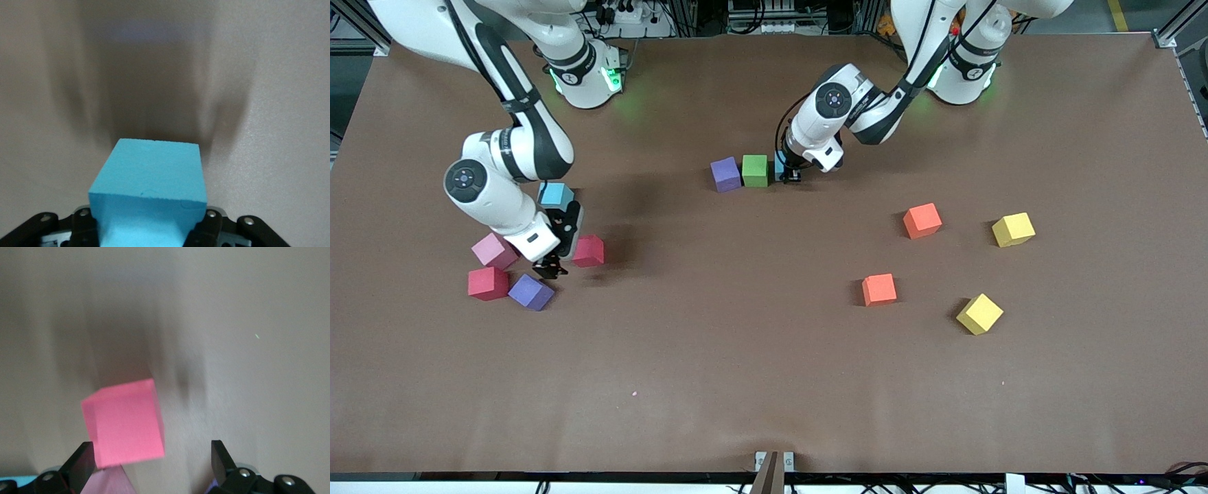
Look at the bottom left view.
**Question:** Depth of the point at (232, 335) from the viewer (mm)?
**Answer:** ~214 millimetres

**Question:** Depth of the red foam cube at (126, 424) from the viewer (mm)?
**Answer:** ~165 millimetres

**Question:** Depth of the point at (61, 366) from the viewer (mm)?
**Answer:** ~215 millimetres

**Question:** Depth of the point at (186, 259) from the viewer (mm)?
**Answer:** ~206 millimetres

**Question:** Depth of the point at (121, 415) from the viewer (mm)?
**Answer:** ~164 millimetres

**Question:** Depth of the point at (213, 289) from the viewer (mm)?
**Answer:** ~210 millimetres

